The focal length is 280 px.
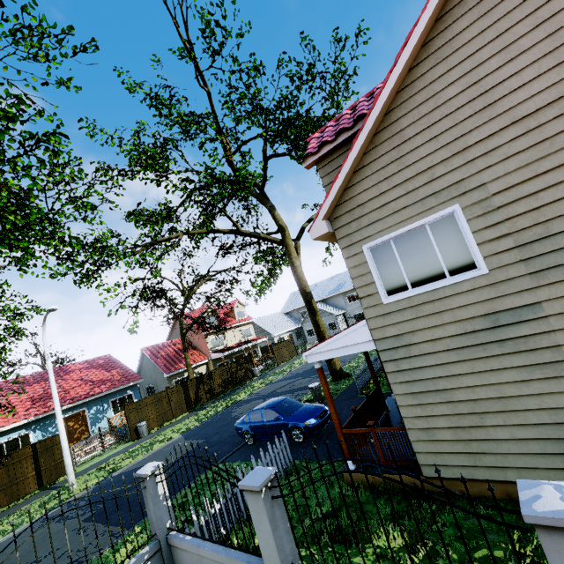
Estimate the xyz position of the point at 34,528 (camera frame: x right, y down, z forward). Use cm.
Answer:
(-987, 983, 1126)

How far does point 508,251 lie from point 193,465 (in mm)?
13740

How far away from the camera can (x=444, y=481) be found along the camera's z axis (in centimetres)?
582

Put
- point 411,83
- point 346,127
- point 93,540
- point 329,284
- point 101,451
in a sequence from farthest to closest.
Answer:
point 329,284
point 101,451
point 93,540
point 346,127
point 411,83

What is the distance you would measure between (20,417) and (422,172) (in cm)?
2698

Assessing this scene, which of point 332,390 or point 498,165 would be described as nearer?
point 498,165

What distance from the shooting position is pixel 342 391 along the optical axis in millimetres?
15453

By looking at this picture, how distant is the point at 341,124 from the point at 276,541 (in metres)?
8.22

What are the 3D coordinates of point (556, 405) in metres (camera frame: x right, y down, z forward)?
(4.61, 2.08, 4.73)

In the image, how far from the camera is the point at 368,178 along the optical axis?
247 inches

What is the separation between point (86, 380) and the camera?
24062 mm

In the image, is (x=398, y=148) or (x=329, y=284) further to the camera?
(x=329, y=284)

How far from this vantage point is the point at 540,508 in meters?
2.22

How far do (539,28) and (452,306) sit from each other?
474 centimetres

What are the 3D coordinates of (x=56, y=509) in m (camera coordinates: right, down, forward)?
(-9.96, 10.08, 12.48)

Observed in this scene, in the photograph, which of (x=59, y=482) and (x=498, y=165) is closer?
(x=498, y=165)

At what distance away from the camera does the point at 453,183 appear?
538 centimetres

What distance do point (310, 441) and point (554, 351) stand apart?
27.6ft

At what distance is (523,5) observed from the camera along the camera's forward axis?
4645 mm

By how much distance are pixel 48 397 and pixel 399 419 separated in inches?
996

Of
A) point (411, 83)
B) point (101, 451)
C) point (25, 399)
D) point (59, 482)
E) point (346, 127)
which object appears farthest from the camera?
point (25, 399)

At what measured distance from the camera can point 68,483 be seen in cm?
1413

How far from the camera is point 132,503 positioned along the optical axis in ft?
34.8
